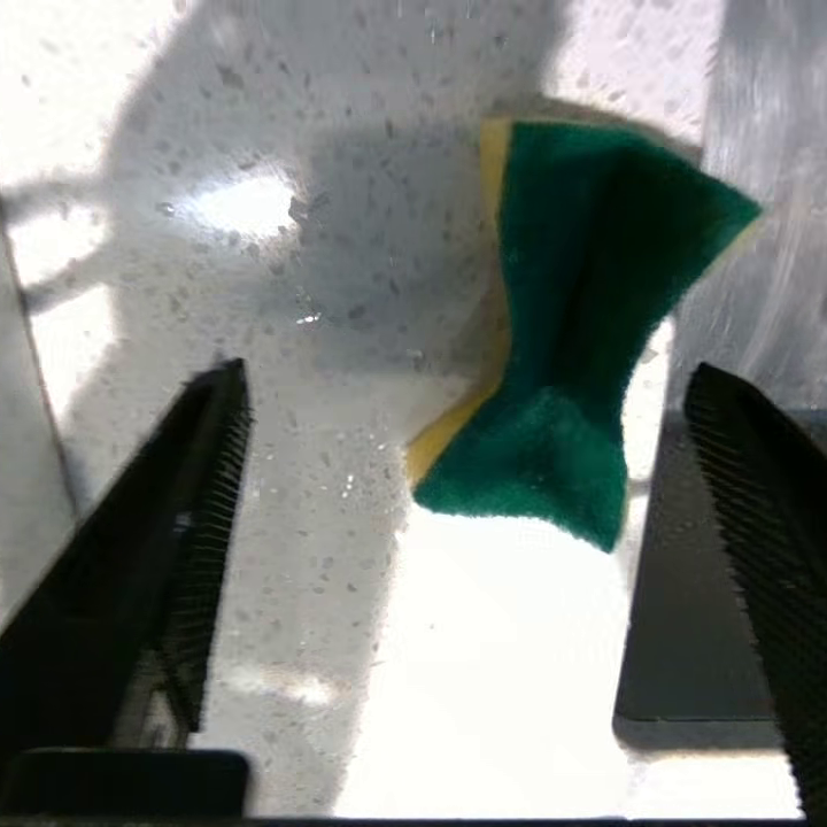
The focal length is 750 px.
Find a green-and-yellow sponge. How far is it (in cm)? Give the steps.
Location: (579, 333)
Endpoints: (528, 517), (645, 136)
Span in pixels = √((645 - 528)² + (517 - 136)²) = 399 px
Real span ≈ 9.3 cm
Depth = focal length · real span / span in pixels = 750 · 9.3 / 399 = 17.5 cm
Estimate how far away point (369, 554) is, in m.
0.21
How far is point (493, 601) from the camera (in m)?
0.22
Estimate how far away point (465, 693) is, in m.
0.23
